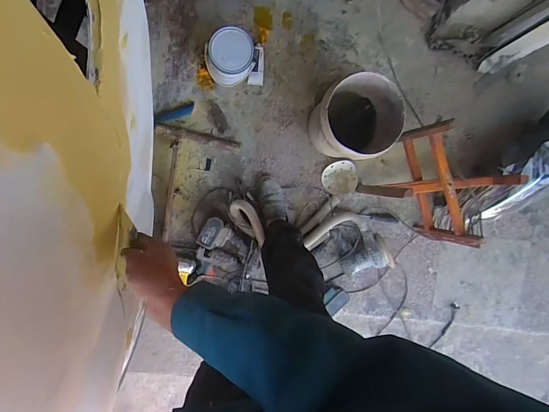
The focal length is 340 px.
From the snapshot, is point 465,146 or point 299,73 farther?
point 465,146

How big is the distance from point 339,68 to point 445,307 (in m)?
1.048

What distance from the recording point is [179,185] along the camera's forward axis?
1.221 meters

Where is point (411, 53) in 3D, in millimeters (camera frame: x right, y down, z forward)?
(546, -611, 1398)

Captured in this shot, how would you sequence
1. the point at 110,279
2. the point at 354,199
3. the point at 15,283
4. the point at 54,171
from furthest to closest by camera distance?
the point at 354,199 → the point at 110,279 → the point at 54,171 → the point at 15,283

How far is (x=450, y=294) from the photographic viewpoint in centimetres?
143.5

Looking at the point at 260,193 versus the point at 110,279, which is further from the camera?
the point at 260,193

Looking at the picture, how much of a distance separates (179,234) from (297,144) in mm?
564

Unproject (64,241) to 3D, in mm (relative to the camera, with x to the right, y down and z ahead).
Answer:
(-239, 40, 362)

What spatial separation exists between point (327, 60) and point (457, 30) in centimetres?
55.3

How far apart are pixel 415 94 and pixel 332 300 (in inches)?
34.63

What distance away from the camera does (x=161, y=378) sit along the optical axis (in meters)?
1.273

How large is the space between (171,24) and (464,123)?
4.021 feet

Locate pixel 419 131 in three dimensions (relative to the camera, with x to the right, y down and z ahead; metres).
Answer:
(0.496, -0.258, 1.203)

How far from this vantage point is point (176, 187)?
1221mm

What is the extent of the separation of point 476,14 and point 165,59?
1.168 meters

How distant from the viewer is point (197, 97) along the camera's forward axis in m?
1.216

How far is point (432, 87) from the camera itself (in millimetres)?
1403

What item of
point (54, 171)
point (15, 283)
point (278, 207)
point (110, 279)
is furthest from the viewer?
point (278, 207)

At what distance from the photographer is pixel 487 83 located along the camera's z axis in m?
1.457

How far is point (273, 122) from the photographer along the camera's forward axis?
1.281m

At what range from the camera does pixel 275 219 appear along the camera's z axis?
3.922 ft

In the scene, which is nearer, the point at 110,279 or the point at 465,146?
the point at 110,279
